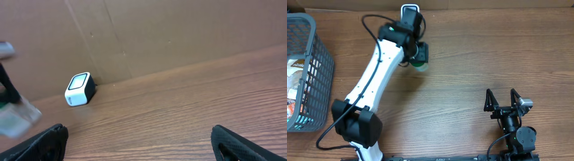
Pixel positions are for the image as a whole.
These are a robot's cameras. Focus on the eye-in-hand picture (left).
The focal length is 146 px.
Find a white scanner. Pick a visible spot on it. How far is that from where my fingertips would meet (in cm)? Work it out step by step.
Where the fingertips would meet: at (141, 133), depth ≈ 9.5 cm
White scanner: at (80, 88), depth ≈ 55.2 cm
Forward = object depth - fingertip depth = 55.2 - 9.5 = 45.7 cm
Right of the fingertips ≈ -23.5 cm
Down from the fingertips ≈ -0.1 cm
Distance = √(forward² + right² + down²) = √(45.7² + (-23.5)² + (-0.1)²) = 51.4 cm
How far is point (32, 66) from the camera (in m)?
0.699
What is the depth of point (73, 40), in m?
0.613
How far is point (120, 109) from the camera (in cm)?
46.4
